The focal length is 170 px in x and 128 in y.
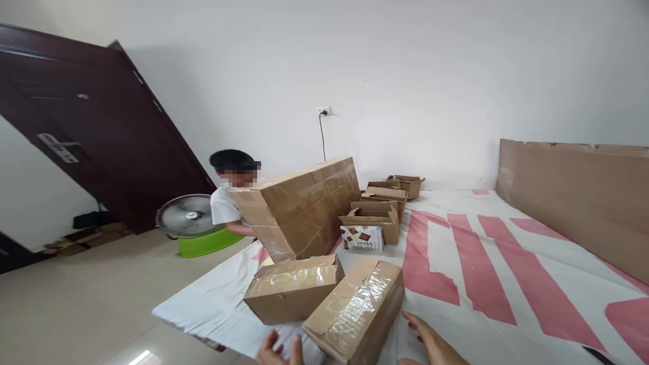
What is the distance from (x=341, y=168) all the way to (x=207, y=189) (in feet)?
8.27

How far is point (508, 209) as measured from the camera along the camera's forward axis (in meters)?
0.66

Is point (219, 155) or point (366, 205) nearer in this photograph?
point (366, 205)

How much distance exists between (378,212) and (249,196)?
487 millimetres

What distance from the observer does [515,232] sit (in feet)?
1.65

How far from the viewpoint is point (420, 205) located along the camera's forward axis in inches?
35.44

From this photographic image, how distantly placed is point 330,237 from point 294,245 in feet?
0.70

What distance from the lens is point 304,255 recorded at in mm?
561

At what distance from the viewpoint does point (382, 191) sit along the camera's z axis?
0.89 meters

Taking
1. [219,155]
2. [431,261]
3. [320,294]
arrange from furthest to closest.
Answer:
[219,155] > [431,261] > [320,294]

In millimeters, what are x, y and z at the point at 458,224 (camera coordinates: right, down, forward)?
(597, 252, 632)

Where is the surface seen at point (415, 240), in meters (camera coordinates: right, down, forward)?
(0.370, 0.315, 0.612)

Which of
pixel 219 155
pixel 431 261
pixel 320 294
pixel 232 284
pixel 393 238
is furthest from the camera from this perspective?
pixel 219 155

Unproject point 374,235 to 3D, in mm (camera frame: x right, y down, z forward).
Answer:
(192, 269, 608)

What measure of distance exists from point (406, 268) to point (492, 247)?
33.4cm

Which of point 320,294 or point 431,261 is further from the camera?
point 431,261

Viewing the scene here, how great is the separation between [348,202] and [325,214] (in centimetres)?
22.8

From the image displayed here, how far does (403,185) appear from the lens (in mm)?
989

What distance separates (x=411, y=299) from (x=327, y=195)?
513 millimetres

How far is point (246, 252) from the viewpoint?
0.87 meters

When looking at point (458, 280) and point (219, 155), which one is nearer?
point (458, 280)

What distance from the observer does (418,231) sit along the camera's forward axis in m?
0.67

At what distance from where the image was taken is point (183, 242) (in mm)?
2222
